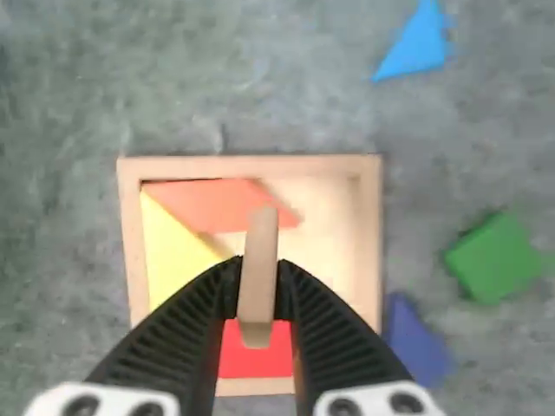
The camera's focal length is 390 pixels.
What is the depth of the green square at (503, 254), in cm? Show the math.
Physical size ≈ 4.2 cm
Edges: (461, 284), (528, 238)
Apparent size = √((528 - 461)² + (284 - 238)²) = 81 px
Distance from the camera = focal length · physical size / apparent size = 390 · 4.2 / 81 = 20.2 cm
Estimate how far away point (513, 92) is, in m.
0.20
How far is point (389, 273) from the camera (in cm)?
21.3
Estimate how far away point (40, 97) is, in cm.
20.3
